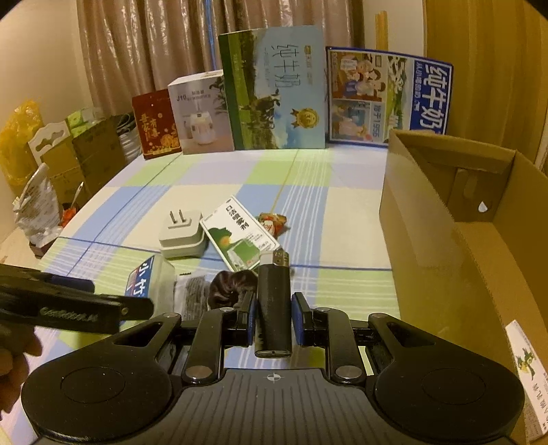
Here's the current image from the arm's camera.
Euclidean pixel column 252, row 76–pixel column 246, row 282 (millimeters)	410
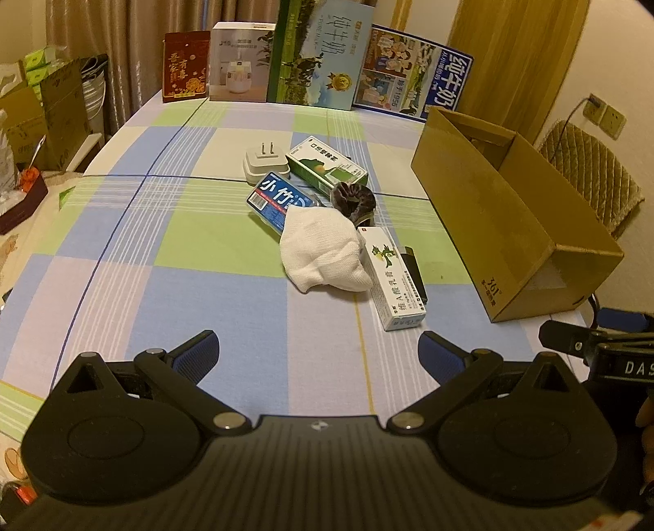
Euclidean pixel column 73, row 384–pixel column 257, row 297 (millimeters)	229
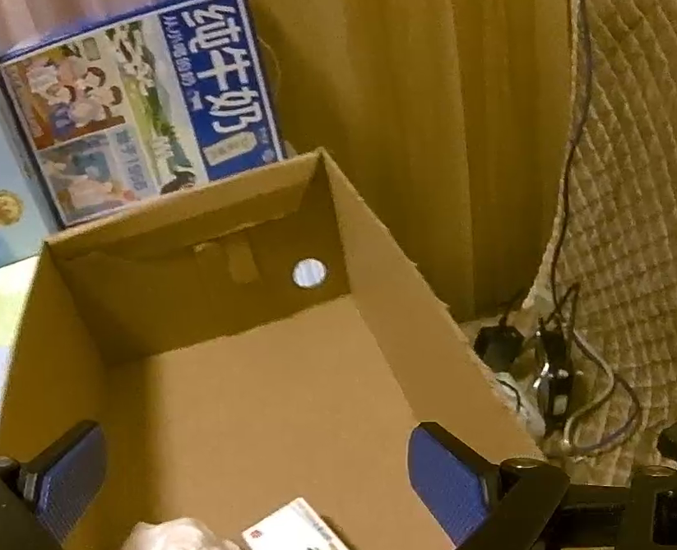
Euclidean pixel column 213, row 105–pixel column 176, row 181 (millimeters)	99
